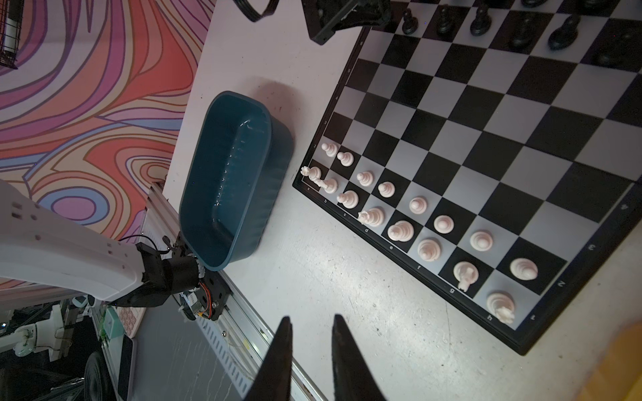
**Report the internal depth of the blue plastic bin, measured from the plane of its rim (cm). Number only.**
6.3

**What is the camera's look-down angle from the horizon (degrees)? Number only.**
59

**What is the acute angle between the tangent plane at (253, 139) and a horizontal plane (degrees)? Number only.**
2

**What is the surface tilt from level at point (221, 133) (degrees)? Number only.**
84

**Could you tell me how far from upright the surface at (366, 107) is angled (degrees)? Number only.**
89

